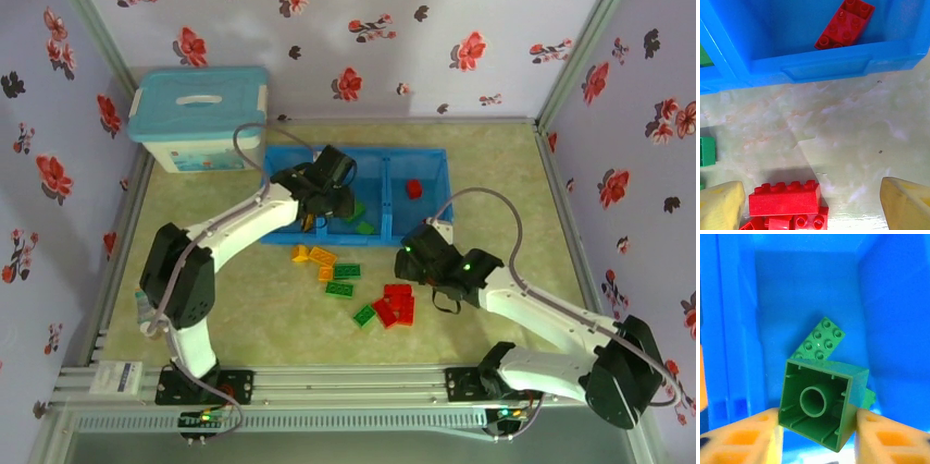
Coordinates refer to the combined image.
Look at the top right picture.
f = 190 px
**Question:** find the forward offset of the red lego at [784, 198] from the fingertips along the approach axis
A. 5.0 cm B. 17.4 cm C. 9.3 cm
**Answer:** A. 5.0 cm

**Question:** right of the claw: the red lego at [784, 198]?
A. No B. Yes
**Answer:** A. No

